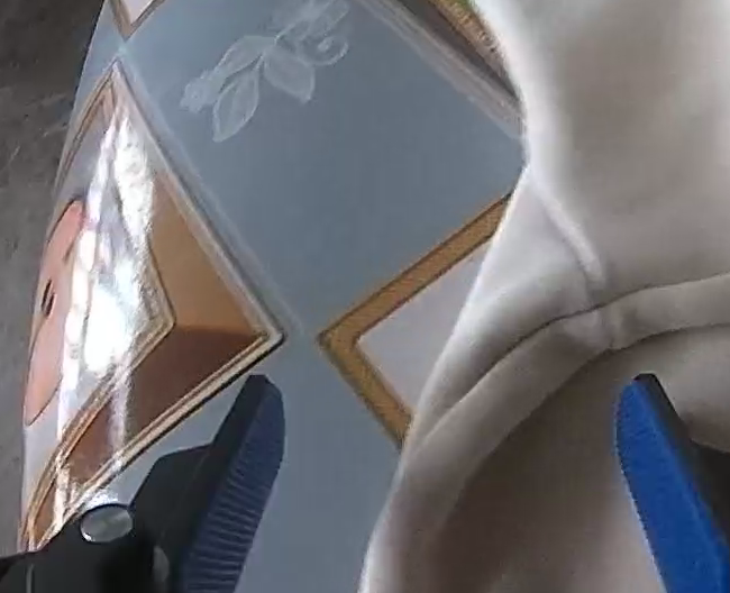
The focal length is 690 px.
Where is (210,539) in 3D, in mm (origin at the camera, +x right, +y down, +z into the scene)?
(-21, 32, 86)

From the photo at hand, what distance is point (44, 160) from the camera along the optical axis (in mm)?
873

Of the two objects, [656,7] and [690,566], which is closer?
[690,566]

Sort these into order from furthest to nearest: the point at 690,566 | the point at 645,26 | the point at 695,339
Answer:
the point at 645,26 → the point at 695,339 → the point at 690,566

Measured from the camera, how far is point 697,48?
0.142 m

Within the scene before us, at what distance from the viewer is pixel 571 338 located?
124 millimetres

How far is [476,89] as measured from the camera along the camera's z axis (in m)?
0.174

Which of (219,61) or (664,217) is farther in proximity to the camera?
(219,61)

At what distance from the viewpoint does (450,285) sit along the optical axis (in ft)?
0.504

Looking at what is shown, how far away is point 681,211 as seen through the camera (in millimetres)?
126

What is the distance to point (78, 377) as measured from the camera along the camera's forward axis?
0.175m

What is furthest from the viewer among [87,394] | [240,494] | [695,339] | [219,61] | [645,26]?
[219,61]

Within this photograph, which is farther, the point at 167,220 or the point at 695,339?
the point at 167,220

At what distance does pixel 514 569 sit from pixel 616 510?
21 millimetres

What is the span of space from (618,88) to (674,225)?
3.7 centimetres

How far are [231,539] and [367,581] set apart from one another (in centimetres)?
3.5

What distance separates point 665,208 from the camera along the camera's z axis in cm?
12.7

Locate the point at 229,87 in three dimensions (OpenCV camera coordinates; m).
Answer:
(-0.041, -0.060, 0.194)

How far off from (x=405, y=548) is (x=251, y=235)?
88 mm

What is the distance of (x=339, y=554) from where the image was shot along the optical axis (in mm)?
135

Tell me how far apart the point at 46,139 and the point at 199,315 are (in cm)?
85.7

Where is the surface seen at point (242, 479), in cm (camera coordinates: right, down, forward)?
(-1.9, 2.7, 10.0)

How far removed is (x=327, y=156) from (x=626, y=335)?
8.9cm
